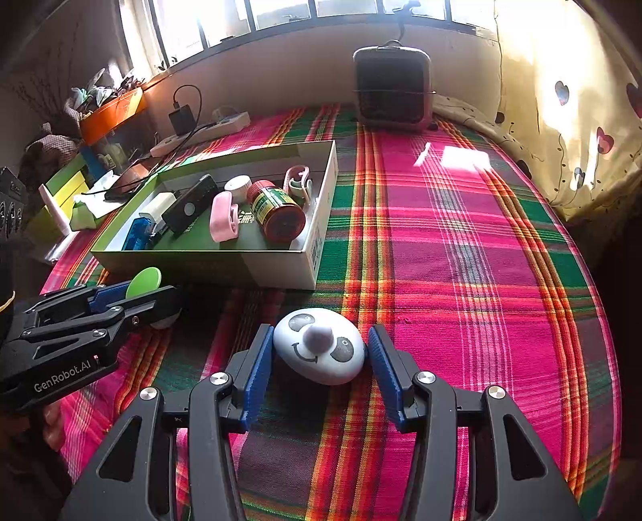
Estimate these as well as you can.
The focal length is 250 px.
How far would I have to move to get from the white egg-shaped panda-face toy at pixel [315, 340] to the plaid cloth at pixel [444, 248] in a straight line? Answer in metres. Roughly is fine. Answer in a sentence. As the crow flies, the white egg-shaped panda-face toy at pixel [315, 340] to the plaid cloth at pixel [444, 248] is 0.12 metres.
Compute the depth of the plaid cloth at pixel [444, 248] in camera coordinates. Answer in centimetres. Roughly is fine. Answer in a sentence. The camera sees the plaid cloth at pixel [444, 248] at a depth of 16 centimetres.
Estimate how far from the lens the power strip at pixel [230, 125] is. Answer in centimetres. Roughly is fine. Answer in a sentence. The depth of the power strip at pixel [230, 125] is 41 centimetres.
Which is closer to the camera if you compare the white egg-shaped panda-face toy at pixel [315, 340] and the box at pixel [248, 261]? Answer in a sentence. Depth-wise, of the white egg-shaped panda-face toy at pixel [315, 340] and the box at pixel [248, 261], the nearer is the white egg-shaped panda-face toy.
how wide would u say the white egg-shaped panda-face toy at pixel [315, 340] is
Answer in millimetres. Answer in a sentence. The real width of the white egg-shaped panda-face toy at pixel [315, 340] is roughly 44 millimetres.
